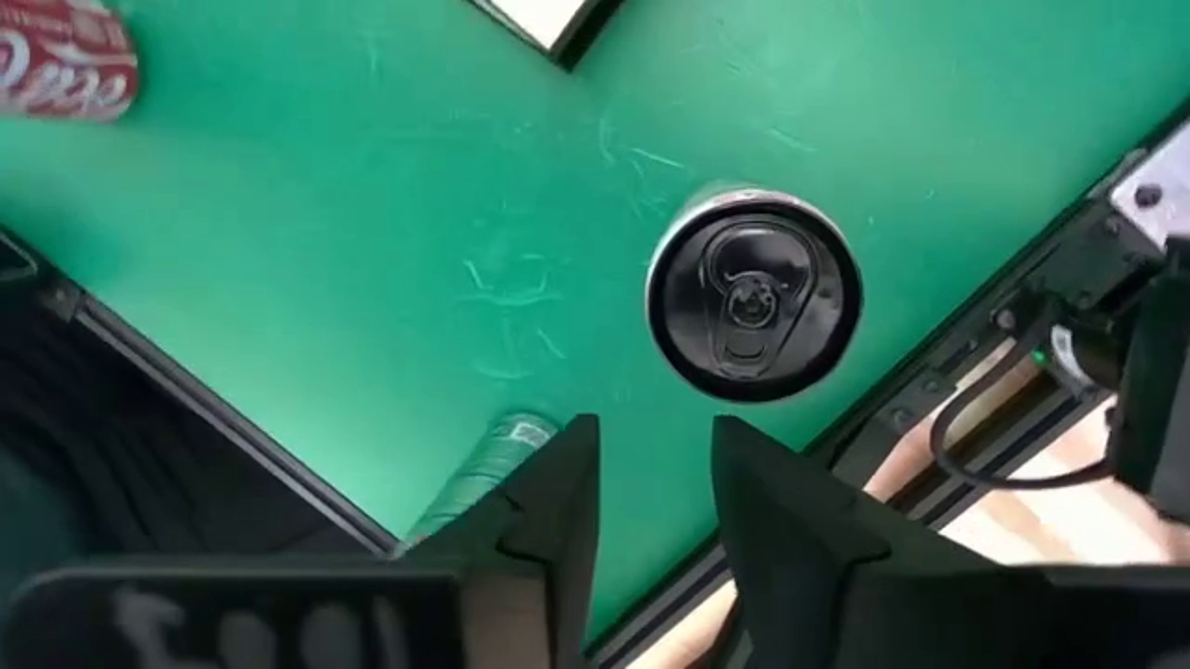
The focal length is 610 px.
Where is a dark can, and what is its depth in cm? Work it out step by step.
Location: (753, 287)
Edge pixels: (657, 248), (848, 343)
Size in pixels = sqrt((848 - 657)^2 + (343 - 248)^2) = 213 px
True size ≈ 5.7 cm
Distance = focal length * true size / size in pixels = 610 * 5.7 / 213 = 16.3 cm
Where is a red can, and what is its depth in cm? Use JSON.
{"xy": [67, 56], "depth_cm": 28.2}
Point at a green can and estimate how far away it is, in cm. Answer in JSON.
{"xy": [517, 433], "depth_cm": 32.3}
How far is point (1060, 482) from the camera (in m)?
0.286
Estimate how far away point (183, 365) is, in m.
0.374
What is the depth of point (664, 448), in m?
0.349
